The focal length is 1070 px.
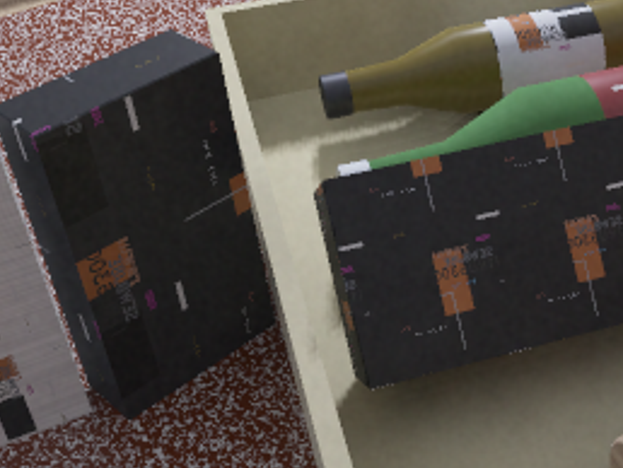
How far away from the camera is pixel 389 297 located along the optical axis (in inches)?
19.32

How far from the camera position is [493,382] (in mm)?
534

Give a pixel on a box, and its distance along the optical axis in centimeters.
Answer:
(503, 247), 49.5 centimeters

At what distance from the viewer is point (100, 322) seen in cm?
51.8

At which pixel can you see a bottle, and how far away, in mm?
(501, 59), 700 mm

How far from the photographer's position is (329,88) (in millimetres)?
708

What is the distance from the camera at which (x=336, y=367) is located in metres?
0.560

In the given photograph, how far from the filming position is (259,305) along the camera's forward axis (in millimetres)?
583
